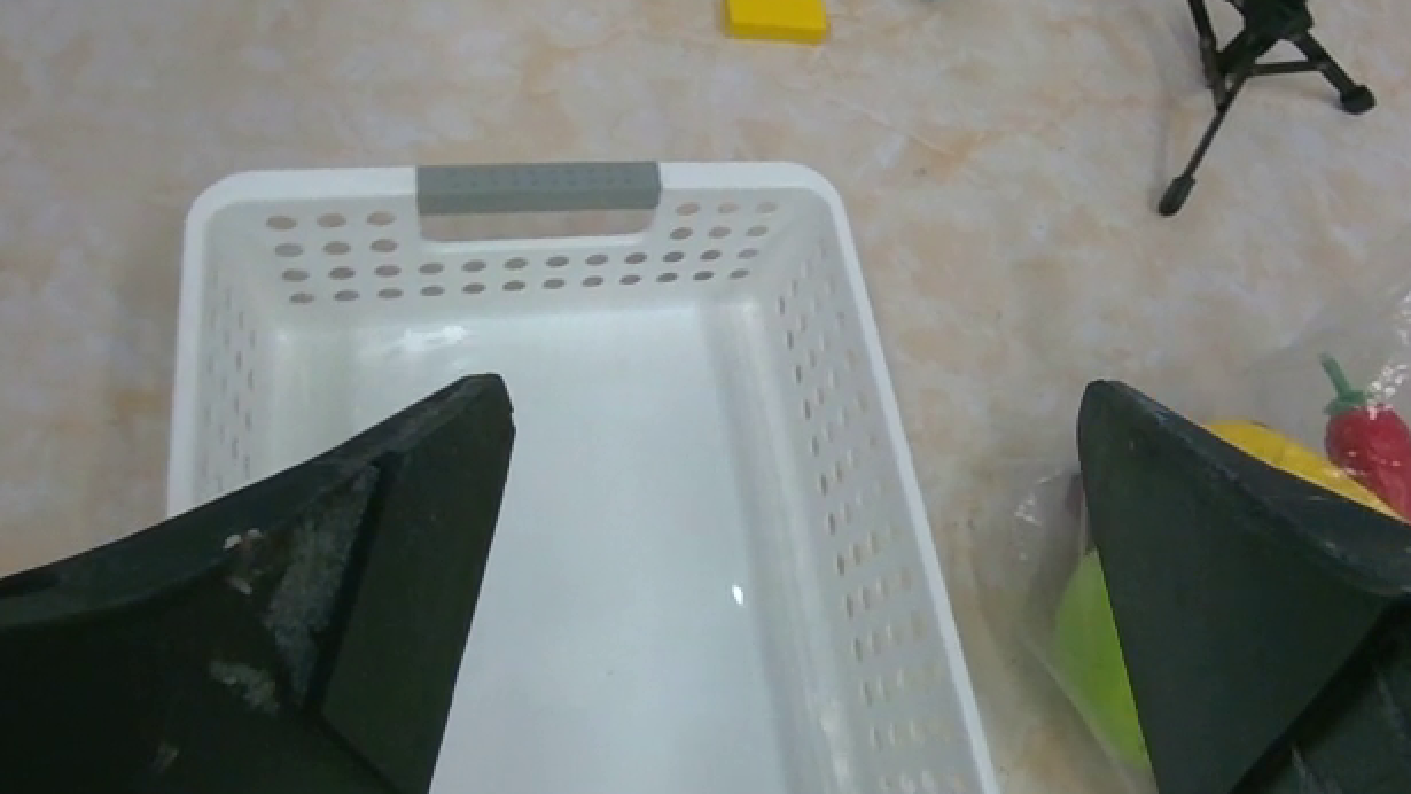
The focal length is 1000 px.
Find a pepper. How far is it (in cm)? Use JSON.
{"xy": [1368, 437], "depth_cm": 33.3}
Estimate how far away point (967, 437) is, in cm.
42.5
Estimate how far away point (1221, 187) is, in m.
0.544
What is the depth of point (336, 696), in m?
0.094
